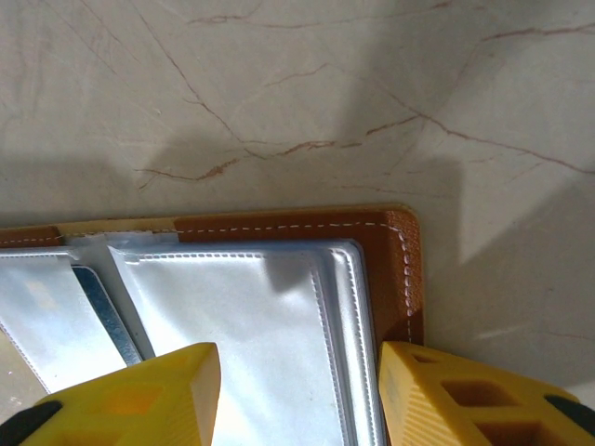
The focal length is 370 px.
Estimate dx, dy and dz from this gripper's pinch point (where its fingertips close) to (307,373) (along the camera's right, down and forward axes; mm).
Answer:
(2, 5, 5)

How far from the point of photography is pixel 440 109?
2.53 inches

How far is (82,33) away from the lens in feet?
0.26

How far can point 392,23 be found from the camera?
0.198 ft

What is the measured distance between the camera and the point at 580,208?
0.07 meters

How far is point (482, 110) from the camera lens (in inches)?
2.45

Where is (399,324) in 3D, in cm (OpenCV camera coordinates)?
(2.5, 2.4, 8.6)

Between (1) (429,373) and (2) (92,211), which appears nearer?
(1) (429,373)

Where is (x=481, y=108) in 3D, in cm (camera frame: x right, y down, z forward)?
(3.2, -2.0, 6.2)

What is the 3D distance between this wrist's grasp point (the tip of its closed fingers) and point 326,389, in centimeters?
1.4

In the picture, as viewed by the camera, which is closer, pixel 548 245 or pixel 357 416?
pixel 548 245

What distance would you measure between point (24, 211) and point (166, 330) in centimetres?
6.0

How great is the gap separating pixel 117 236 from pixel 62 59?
45 mm

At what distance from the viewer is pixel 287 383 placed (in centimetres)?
10.1

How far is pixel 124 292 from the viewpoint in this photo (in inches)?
4.12

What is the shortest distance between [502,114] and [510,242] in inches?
1.01

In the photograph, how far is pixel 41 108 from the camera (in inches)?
3.63

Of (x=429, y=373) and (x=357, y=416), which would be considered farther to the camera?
(x=357, y=416)

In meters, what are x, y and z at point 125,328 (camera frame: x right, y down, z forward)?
(-0.052, 0.033, 0.114)

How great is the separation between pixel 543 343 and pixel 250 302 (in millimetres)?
67

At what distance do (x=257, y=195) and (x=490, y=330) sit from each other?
0.202ft

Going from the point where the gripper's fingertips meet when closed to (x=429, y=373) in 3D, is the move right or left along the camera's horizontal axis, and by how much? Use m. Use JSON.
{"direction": "right", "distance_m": 0.025}

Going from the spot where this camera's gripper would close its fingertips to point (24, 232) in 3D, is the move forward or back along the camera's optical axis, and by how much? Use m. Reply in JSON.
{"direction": "forward", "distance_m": 0.019}

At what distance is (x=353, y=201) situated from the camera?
7.8 centimetres
